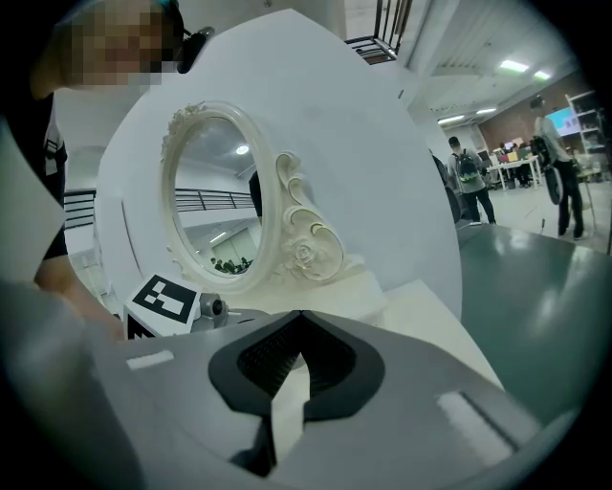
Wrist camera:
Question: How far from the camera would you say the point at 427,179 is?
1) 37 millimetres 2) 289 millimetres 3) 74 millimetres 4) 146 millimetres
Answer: 2) 289 millimetres

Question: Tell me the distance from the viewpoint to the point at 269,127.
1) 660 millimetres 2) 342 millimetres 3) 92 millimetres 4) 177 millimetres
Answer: 2) 342 millimetres

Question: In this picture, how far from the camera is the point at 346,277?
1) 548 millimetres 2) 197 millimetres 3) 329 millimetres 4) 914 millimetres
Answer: 3) 329 millimetres

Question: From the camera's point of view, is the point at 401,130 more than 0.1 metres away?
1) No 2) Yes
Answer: 2) Yes

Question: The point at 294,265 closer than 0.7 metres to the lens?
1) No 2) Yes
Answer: 2) Yes

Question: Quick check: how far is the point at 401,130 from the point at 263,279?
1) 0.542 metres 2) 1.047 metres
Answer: 1) 0.542 metres

